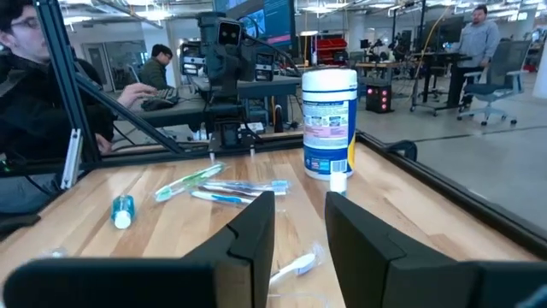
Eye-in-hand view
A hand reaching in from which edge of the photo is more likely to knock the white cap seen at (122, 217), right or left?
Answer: Left.
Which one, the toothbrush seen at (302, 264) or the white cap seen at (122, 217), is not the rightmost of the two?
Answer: The white cap.
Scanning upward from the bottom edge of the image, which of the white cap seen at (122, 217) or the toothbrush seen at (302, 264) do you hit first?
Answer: The toothbrush.
